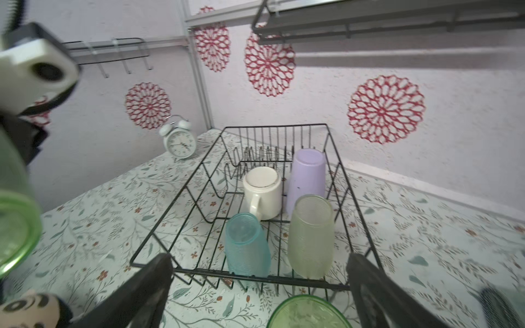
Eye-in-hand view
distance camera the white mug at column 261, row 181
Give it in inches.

15.0 in

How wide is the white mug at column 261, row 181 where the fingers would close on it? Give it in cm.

7.7 cm

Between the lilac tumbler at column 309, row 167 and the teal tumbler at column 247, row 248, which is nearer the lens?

the teal tumbler

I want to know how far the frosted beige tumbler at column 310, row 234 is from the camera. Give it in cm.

25.8 cm

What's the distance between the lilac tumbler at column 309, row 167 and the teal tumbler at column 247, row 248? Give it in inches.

6.6 in

